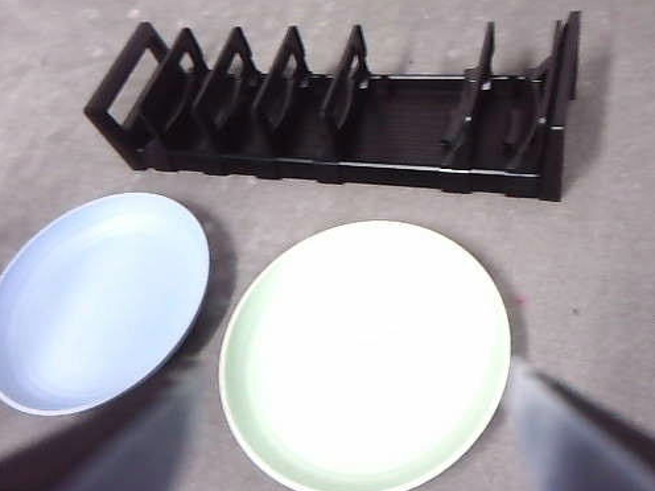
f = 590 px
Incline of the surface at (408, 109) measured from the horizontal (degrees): 2°
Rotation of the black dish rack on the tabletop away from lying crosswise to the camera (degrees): 17°
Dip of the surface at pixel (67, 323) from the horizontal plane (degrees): 1°
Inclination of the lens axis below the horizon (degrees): 54°
